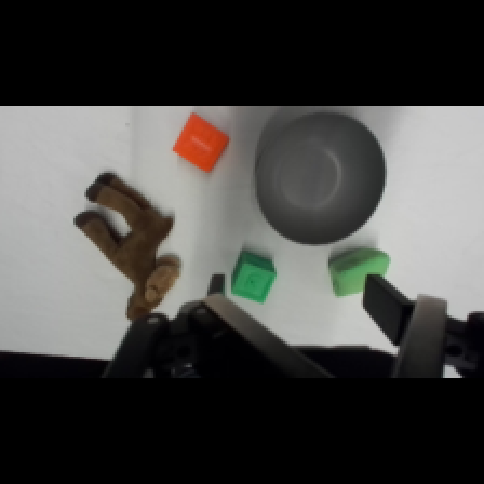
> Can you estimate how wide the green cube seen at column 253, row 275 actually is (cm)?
6.1 cm.
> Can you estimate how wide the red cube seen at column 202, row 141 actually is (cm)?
5.5 cm.
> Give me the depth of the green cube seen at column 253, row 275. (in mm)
405 mm.
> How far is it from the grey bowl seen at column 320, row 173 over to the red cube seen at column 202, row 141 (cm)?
18.6 cm.
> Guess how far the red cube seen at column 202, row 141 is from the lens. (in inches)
13.6 in.
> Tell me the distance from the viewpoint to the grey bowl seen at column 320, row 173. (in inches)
15.9 in.
